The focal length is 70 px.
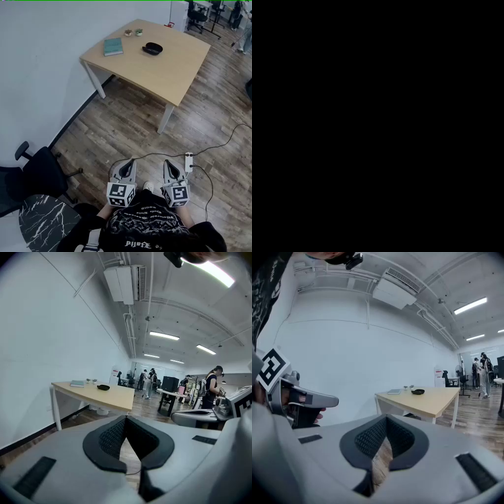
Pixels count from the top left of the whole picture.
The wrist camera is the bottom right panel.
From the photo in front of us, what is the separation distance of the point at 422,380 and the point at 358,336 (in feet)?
6.584

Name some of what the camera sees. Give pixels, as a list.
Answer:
- glasses case (418, 392)

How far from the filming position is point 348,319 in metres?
1.196

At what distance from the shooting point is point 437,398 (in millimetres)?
583

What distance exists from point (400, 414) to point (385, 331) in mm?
1943

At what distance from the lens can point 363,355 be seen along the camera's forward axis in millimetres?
1303

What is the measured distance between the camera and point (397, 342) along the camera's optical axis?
162.9 centimetres

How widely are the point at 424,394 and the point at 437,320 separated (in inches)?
107.13

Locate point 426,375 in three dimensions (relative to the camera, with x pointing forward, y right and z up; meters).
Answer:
(2.030, 1.514, 0.079)

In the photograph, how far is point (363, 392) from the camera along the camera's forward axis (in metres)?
1.264

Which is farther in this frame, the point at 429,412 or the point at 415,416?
the point at 415,416

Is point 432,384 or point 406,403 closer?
point 406,403

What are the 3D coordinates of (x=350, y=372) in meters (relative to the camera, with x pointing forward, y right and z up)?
(1.201, -0.453, 0.092)

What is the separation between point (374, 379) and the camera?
53.16 inches

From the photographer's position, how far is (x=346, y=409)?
113.6 centimetres

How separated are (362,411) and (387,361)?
42.20 inches

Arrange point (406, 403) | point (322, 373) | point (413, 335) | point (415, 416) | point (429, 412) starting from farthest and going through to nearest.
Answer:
point (413, 335) > point (415, 416) > point (322, 373) > point (406, 403) > point (429, 412)

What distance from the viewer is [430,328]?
250.9cm
